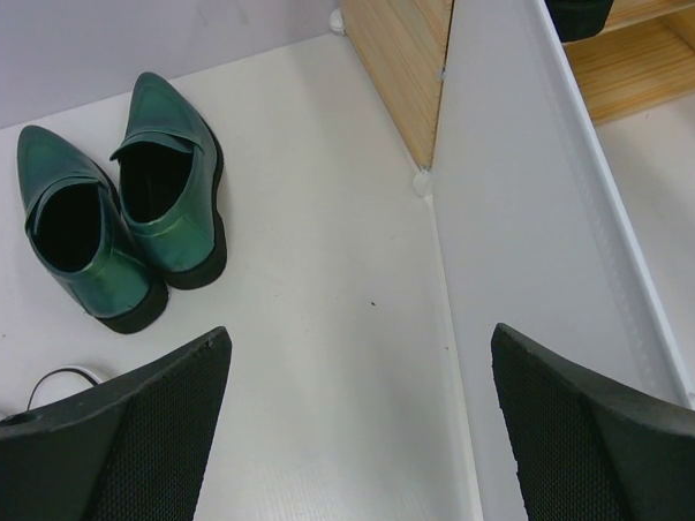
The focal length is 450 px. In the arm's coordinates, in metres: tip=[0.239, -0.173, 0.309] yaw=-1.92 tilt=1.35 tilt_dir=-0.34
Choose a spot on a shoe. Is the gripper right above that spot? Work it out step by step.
Shoe: at (77, 235)
Going straight down, the gripper lands at: (373, 446)
Gap right in the picture ≈ -0.293 m
Gap up in the picture ≈ 0.192 m
Picture right, in the arm's axes = (cos(yaw), sin(yaw)) = (cos(-1.92), sin(-1.92)) = (-0.342, -0.940)
Picture up, in the arm's axes = (-sin(yaw), cos(yaw)) = (0.940, -0.342)
Move = gap right × picture right + gap up × picture up = -0.293 × (-0.342, -0.940) + 0.192 × (0.940, -0.342) = (0.281, 0.210) m
New position = tip + move = (0.239, -0.173) + (0.281, 0.210) = (0.520, 0.037) m
Length of the move = √(0.281² + 0.210²) = 0.351 m
Lined up (within 0.02 m)? 0.351 ≥ 0.02, so no
